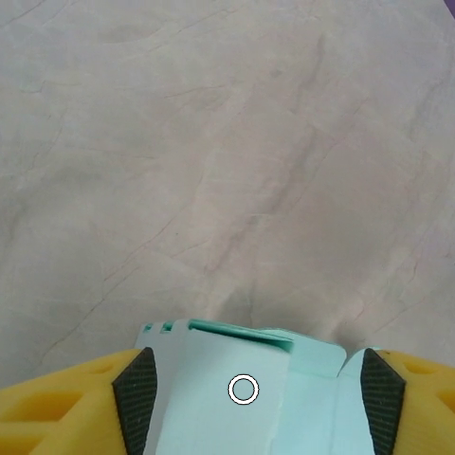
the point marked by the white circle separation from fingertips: 3.6 centimeters.
